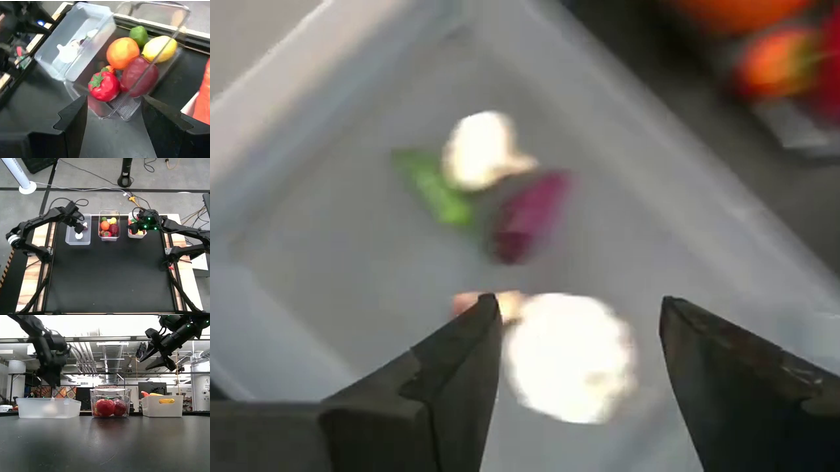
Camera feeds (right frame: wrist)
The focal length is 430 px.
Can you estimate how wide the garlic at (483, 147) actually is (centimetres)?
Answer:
roughly 4.2 centimetres
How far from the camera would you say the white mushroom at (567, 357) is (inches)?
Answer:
roughly 7.3 inches
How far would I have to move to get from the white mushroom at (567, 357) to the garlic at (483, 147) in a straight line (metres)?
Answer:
roughly 0.110 metres
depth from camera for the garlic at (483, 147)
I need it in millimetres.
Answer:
roughly 215 millimetres
